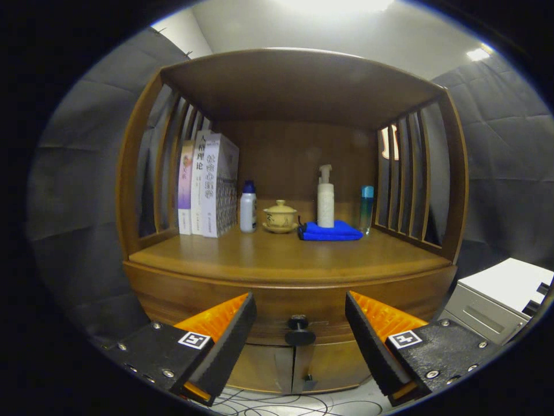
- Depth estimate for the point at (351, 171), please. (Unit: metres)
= 0.542
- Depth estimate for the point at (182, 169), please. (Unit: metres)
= 0.383
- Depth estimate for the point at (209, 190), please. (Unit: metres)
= 0.383
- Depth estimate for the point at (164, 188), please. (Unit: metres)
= 0.344
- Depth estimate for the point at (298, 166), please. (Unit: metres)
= 0.546
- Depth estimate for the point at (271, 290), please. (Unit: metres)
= 0.208
